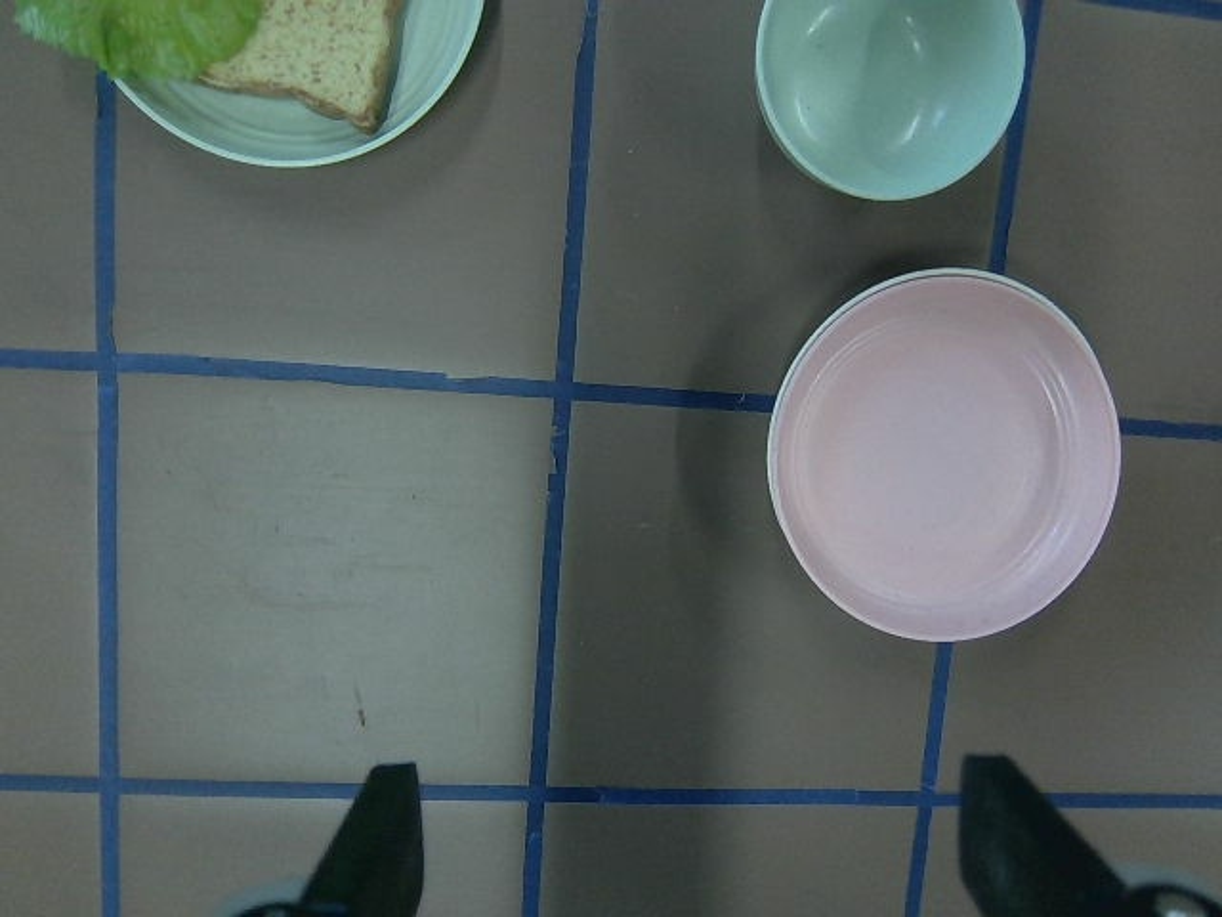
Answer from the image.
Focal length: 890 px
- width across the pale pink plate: 20.1 cm
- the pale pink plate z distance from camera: 51.4 cm
